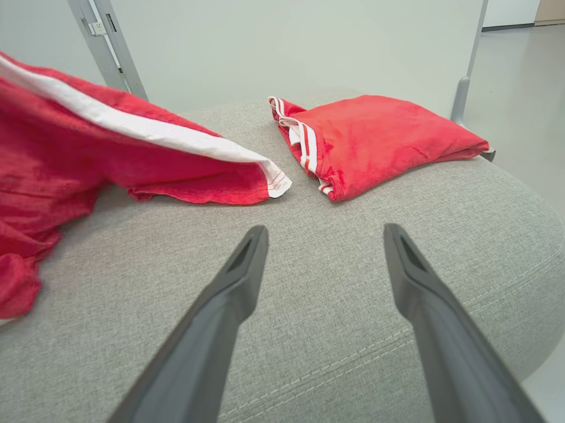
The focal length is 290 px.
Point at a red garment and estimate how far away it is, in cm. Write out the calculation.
Location: (365, 137)
Edges: (290, 149), (488, 145)
Size in pixels = sqrt((488 - 290)**2 + (149 - 145)**2) = 198 px
Physical size ~ 22.9 cm
Depth = focal length * physical size / size in pixels = 290 * 22.9 / 198 = 33.5 cm
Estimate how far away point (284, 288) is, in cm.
21.1
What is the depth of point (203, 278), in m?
0.215
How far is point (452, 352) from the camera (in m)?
0.064
